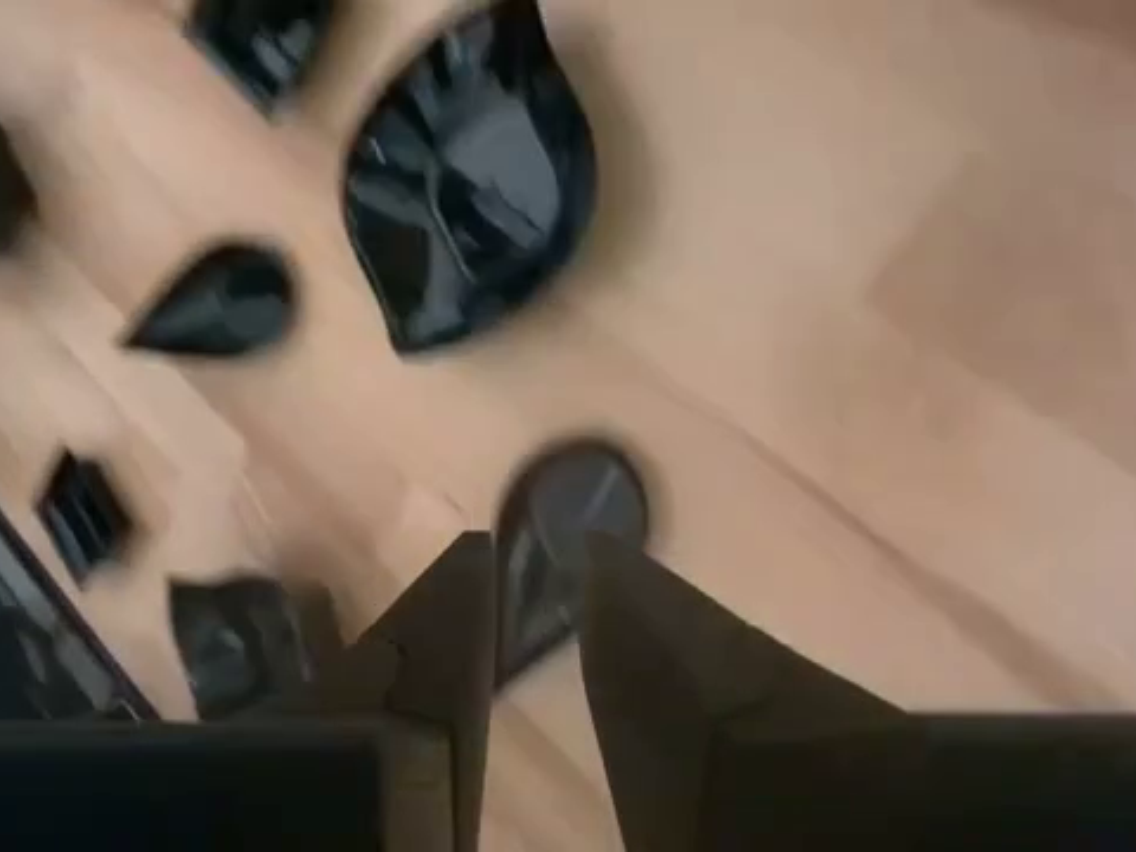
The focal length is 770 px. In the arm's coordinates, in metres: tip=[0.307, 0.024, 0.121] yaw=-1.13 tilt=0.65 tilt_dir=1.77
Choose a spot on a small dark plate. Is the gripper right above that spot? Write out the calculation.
Small dark plate: pixel (576, 495)
Going straight down, the gripper lands at: (789, 415)
Offset right in the image ~ -0.059 m
Offset up in the image ~ -0.031 m
Image right, in the arm's axes = (cos(yaw), sin(yaw)) = (cos(-1.13), sin(-1.13)) = (0.427, -0.904)
Image up, in the arm's axes = (-sin(yaw), cos(yaw)) = (0.904, 0.427)
Move = offset right * image right + offset up * image up = -0.059 * (0.427, -0.904) + (-0.031) * (0.904, 0.427) = (-0.053, 0.040) m
Goal = tip + move = (0.307, 0.024) + (-0.053, 0.040) = (0.254, 0.064) m
Distance to move = sqrt((-0.053)**2 + 0.040**2) = 0.066 m
Lined up (within 0.02 m)? 0.066 >= 0.02, so no
